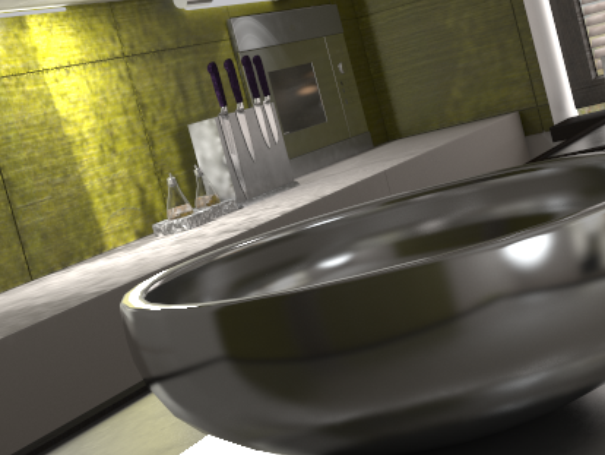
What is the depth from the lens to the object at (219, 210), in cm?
303.6
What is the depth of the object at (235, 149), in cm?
320.8
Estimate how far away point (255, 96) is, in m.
3.228
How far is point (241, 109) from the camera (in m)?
3.148
